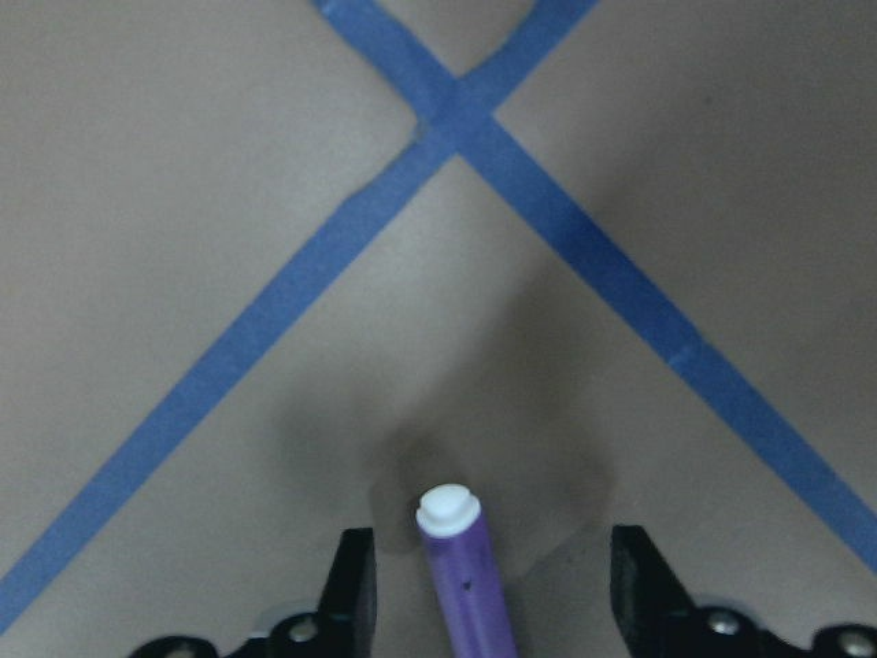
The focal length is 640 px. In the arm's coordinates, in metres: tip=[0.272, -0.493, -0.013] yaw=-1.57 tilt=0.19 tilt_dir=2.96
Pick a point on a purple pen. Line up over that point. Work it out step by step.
Purple pen: at (452, 521)
Where the gripper would land: (491, 559)
Error right in the picture ≈ -0.009 m
Error up in the picture ≈ 0.017 m
Picture right, in the arm's axes = (cos(yaw), sin(yaw)) = (cos(-1.57), sin(-1.57)) = (0.001, -1.000)
Picture up, in the arm's axes = (-sin(yaw), cos(yaw)) = (1.000, 0.001)
Move = error right × picture right + error up × picture up = -0.009 × (0.001, -1.000) + 0.017 × (1.000, 0.001) = (0.017, 0.009) m
Target = tip + move = (0.272, -0.493) + (0.017, 0.009) = (0.289, -0.484) m
Distance to move = √(0.017² + 0.009²) = 0.019 m
Lined up to begin with (within 0.02 m)? 0.019 < 0.02, so yes
